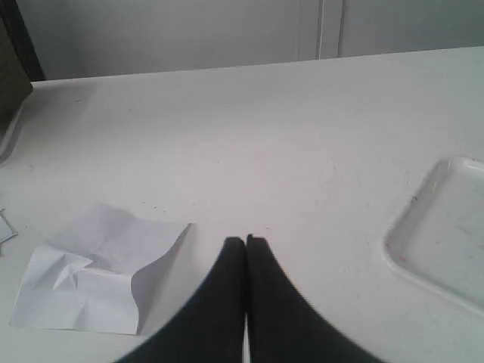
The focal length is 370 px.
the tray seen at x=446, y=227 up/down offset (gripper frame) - 103 millimeters down
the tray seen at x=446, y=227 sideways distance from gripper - 186 millimeters right
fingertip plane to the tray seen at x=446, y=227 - 202 millimeters
